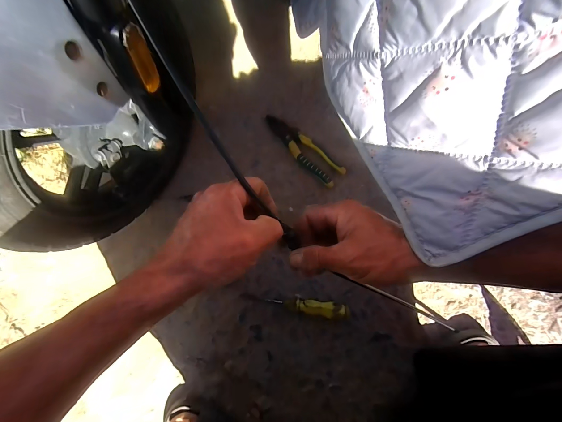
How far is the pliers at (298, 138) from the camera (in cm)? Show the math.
Edges: (269, 114), (339, 173)
Actual span across the view: about 18.6 cm
Span in pixels = sqrt((339 - 269)^2 + (173 - 114)^2) = 92 px
Focal length: about 260 px
Distance from the camera = focal length * actual span / span in pixels = 260 * 18.6 / 92 = 52.6 cm
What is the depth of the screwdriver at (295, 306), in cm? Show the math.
Edges: (242, 296), (348, 312)
Actual span across the view: about 20.1 cm
Span in pixels = sqrt((348 - 242)^2 + (312 - 296)^2) = 107 px
Distance from the camera = focal length * actual span / span in pixels = 260 * 20.1 / 107 = 48.8 cm
